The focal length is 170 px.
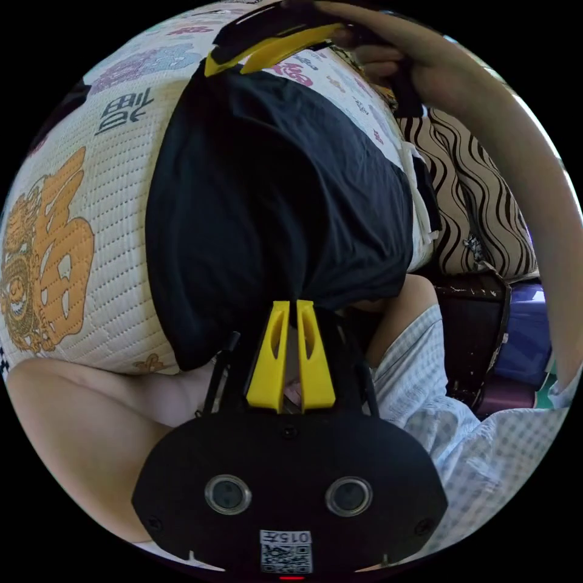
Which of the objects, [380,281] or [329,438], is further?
[380,281]

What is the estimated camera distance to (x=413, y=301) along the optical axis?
36.5 cm

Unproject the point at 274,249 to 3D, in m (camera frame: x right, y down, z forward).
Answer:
(-0.017, -0.043, 0.147)

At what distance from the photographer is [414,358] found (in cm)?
29.0

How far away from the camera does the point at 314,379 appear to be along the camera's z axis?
69 mm

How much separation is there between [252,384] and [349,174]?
0.921 feet

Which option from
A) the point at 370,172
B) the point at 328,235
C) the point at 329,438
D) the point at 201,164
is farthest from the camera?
the point at 370,172

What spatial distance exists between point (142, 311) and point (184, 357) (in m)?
0.054

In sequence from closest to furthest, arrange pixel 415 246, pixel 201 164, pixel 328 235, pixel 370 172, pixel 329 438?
pixel 329 438 < pixel 201 164 < pixel 328 235 < pixel 370 172 < pixel 415 246

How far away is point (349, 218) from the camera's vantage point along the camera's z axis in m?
0.210

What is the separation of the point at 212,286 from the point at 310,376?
0.104m

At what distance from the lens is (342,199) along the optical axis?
7.61 inches

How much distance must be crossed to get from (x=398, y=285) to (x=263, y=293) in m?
0.346

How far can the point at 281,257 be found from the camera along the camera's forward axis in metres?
0.150

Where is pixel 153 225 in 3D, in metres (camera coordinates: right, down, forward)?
(-0.106, -0.054, 0.096)

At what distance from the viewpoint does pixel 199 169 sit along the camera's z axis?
106 millimetres

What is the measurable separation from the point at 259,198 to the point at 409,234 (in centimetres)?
37.7

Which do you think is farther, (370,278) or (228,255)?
(370,278)

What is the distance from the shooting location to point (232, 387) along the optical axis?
65 mm

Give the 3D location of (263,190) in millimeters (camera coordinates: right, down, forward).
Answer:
(-28, -94, 132)

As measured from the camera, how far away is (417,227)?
0.469 m

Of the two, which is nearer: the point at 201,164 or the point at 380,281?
the point at 201,164

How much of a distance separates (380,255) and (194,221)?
27.9 cm
